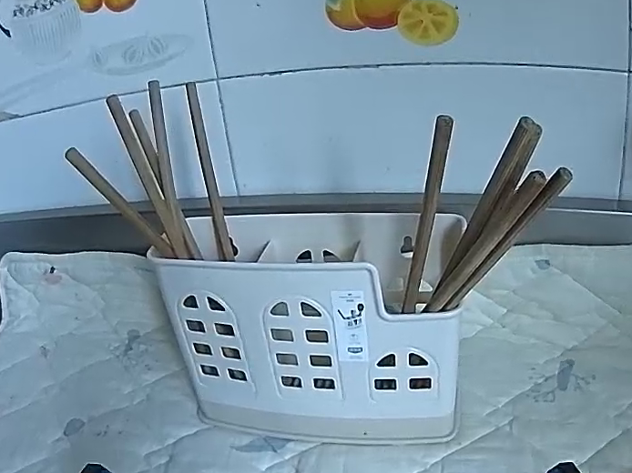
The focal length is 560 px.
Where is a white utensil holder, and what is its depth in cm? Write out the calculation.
Position in the image: (273, 345)
Edge pixels: (174, 328), (459, 328)
Size in pixels = 459 - 174 = 285 px
Real size ~ 18.5 cm
Distance from the camera = focal length * real size / size in pixels = 560 * 18.5 / 285 = 36.4 cm
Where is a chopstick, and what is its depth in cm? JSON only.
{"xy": [420, 259], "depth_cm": 28.3}
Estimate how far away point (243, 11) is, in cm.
39.4
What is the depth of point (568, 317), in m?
0.43
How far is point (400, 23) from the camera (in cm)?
37.6
